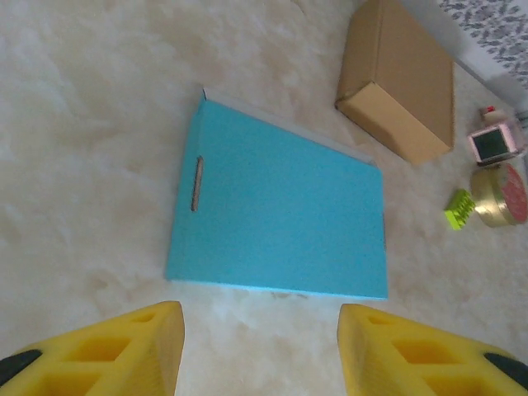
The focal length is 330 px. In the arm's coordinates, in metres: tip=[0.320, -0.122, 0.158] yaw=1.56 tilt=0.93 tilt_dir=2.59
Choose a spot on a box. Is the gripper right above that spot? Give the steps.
Box: at (394, 90)
Going straight down, the gripper lands at: (132, 309)
Gap right in the image ≈ 0.226 m
Gap up in the image ≈ 0.221 m
Image right, in the arm's axes = (cos(yaw), sin(yaw)) = (cos(1.56), sin(1.56)) = (0.011, 1.000)
Image up, in the arm's axes = (-sin(yaw), cos(yaw)) = (-1.000, 0.011)
Move = gap right × image right + gap up × image up = 0.226 × (0.011, 1.000) + 0.221 × (-1.000, 0.011) = (-0.219, 0.228) m
New position = tip + move = (0.320, -0.122) + (-0.219, 0.228) = (0.101, 0.106) m
Length of the move = √((-0.219)² + 0.228²) = 0.316 m
Lined up (within 0.02 m)? 0.316 ≥ 0.02, so no
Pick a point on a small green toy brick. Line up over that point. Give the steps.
Small green toy brick: at (460, 206)
Going straight down, the gripper lands at: (132, 309)
Gap right in the image ≈ 0.412 m
Gap up in the image ≈ 0.132 m
Image right, in the arm's axes = (cos(yaw), sin(yaw)) = (cos(1.56), sin(1.56)) = (0.011, 1.000)
Image up, in the arm's axes = (-sin(yaw), cos(yaw)) = (-1.000, 0.011)
Move = gap right × image right + gap up × image up = 0.412 × (0.011, 1.000) + 0.132 × (-1.000, 0.011) = (-0.127, 0.413) m
New position = tip + move = (0.320, -0.122) + (-0.127, 0.413) = (0.193, 0.291) m
Length of the move = √((-0.127)² + 0.413²) = 0.432 m
Lined up already (within 0.02 m)? 0.432 ≥ 0.02, so no
